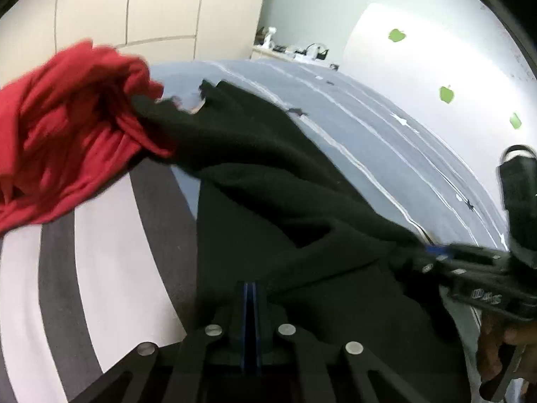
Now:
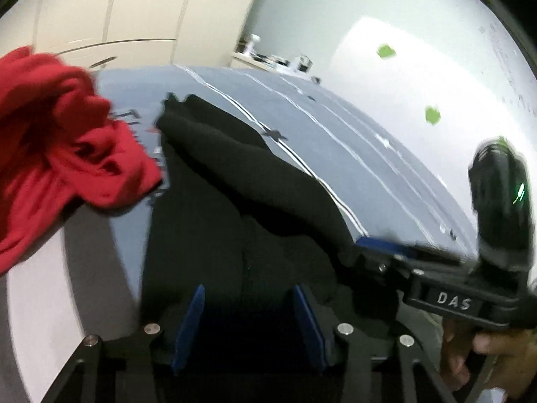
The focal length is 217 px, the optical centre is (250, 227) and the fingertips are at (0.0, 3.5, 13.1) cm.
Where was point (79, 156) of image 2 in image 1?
[142, 122]
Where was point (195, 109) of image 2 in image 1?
[228, 91]
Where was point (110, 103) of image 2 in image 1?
[163, 85]
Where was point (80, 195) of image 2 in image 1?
[145, 149]
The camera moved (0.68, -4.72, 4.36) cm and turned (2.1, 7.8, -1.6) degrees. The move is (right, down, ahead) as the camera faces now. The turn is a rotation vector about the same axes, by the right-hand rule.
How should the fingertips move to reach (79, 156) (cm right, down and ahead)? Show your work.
Same point in image 1: (142, 122)
Lens distortion: too large to triangulate
Depth ≈ 12.7 cm
Right of the camera ≈ -13.8 cm
Down from the camera ≈ -5.7 cm
From the fingertips = (right, down, depth) - fingertips = (-13.8, -5.7, 12.7) - (0.0, 3.5, 13.1) = (-13.8, -9.2, -0.4) cm
Between the fingers? no
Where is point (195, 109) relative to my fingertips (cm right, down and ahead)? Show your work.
Same point in image 1: (228, 91)
Lens distortion: too large to triangulate
Depth ≈ 26.3 cm
Right of the camera ≈ -7.6 cm
Down from the camera ≈ -16.5 cm
From the fingertips = (right, down, depth) - fingertips = (-7.6, -16.5, 26.3) - (0.0, 3.5, 13.1) = (-7.6, -20.0, 13.2) cm
Between the fingers? no
